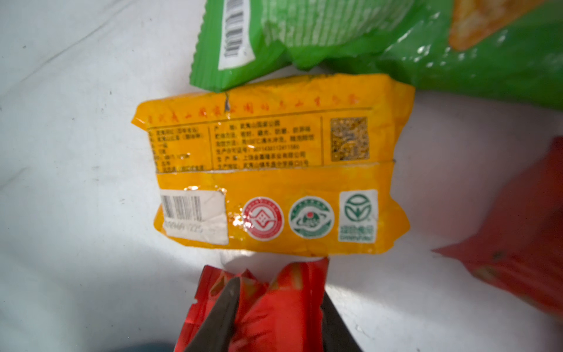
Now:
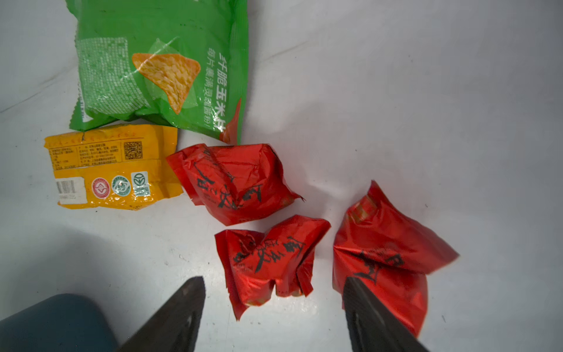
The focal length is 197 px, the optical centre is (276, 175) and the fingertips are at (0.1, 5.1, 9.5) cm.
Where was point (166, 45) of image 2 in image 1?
out of view
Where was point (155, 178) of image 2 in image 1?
[387, 205]
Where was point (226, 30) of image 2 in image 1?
out of view
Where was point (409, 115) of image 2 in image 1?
out of view
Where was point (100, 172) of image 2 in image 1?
[263, 185]
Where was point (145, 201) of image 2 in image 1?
[358, 252]
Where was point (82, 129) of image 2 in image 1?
[216, 87]
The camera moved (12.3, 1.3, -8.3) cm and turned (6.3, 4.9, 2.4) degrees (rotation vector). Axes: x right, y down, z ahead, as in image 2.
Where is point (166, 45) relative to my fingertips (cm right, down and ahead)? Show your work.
Same point in image 1: out of view, so can't triangulate
Depth by eye ≈ 12.3 cm
Right of the camera ≈ -6.9 cm
Down from the camera ≈ -7.6 cm
Offset = (right, down, depth) - fingertips = (-6.9, -7.6, 12.3) - (0.1, 5.1, 9.5) = (-7.0, -12.7, 2.8) cm
Would closing now pinch that exact spot? no
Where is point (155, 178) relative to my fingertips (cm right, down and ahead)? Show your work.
Same point in image 1: (387, 205)
Lens distortion: small
With the camera's turn undone = (387, 205) rotated by (-6.3, -4.9, -2.4) degrees = (369, 222)
Parallax in x = 369 - 155 = 214 px
Pixels from centre = 369 - 276 = 93 px
Depth = (focal length × move right - pixels from centre × move ahead) / parallax = (197 × 12.3 - 93 × (-8.3)) / 214 = (2423.1 - (-771.9)) / 214 = 3195 / 214 = 14.9 cm
Right of the camera = (x - centre x) × depth / focal length = (155 - 276) × 14.9 / 197 = -9.2 cm
Down from the camera = (y - centre y) × depth / focal length = (178 - 175) × 14.9 / 197 = 0.2 cm
Offset = (right, down, depth) - fingertips = (-9.2, 0.2, 14.9) - (0.1, 5.1, 9.5) = (-9.3, -4.9, 5.4) cm
Would closing now pinch that exact spot? no
